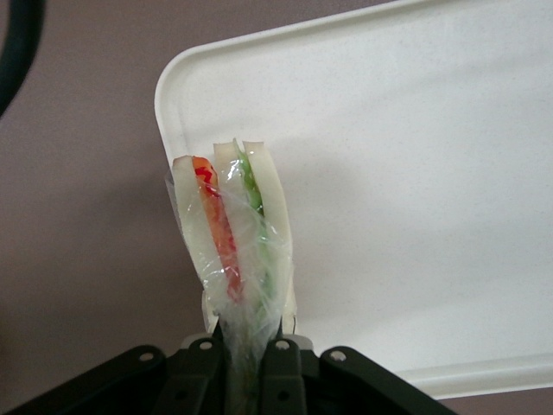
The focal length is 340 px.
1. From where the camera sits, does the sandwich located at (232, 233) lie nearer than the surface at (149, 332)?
yes
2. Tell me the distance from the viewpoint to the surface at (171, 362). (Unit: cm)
11.4 centimeters
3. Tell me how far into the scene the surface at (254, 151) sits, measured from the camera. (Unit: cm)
16.7 centimeters
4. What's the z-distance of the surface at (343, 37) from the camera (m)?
0.194 meters
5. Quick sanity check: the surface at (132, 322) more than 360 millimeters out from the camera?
no
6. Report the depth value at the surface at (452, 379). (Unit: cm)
25.3 centimeters
